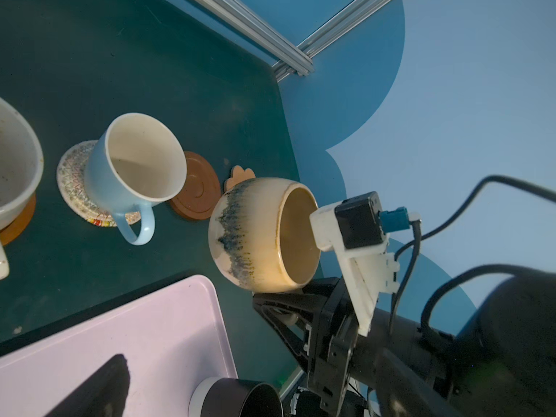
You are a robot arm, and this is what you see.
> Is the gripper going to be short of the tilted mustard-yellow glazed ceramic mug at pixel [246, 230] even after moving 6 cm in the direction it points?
Yes
